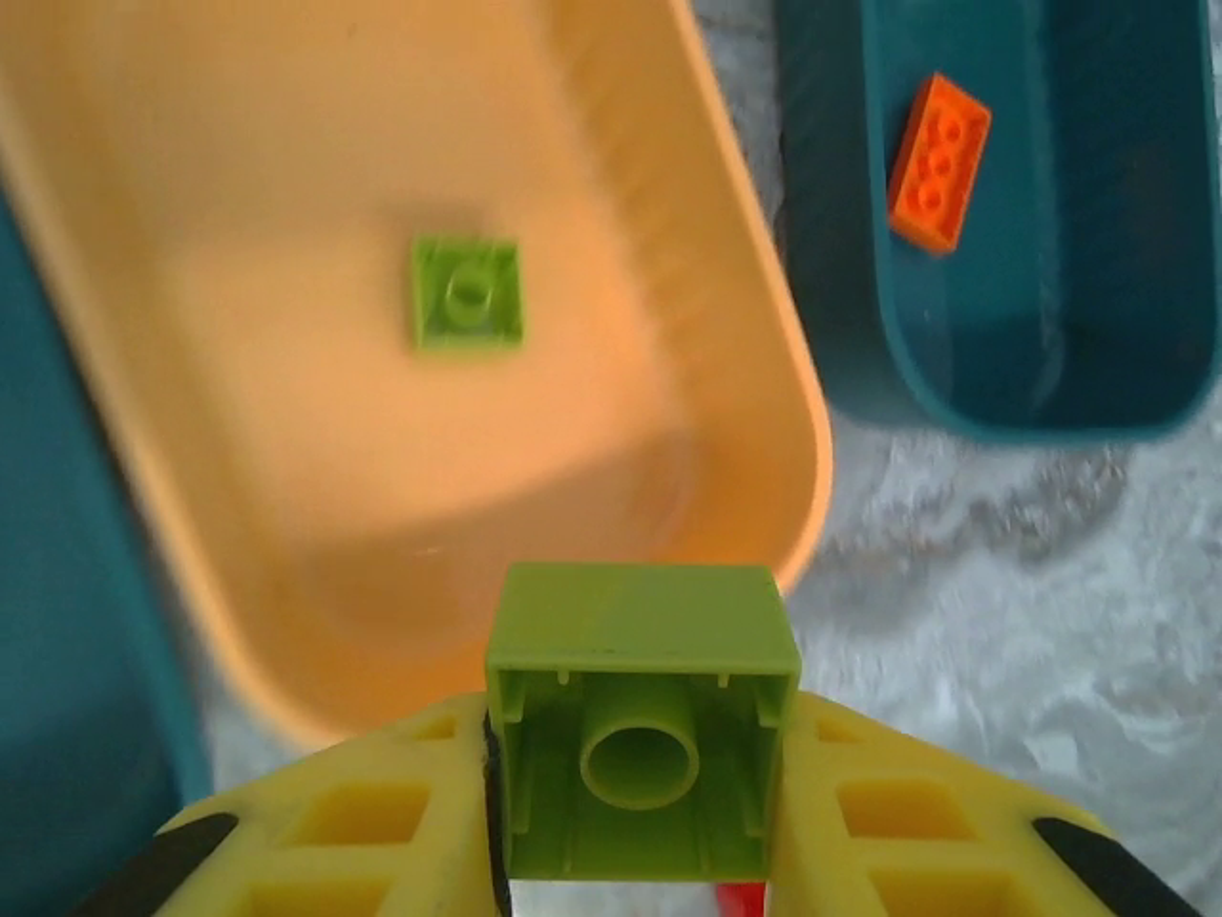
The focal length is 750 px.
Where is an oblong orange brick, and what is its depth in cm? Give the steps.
Location: (938, 161)
Opposite edges: (914, 246), (959, 85)
Apparent size = sqrt((959 - 914)^2 + (246 - 85)^2) = 167 px
Actual size: about 7.0 cm
Depth = focal length * actual size / apparent size = 750 * 7.0 / 167 = 31.4 cm
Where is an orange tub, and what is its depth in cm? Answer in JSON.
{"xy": [745, 383], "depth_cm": 22.8}
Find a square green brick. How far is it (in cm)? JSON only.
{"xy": [466, 293], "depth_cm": 22.9}
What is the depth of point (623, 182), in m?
0.239
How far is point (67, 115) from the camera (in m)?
0.181
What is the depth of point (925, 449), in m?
0.309
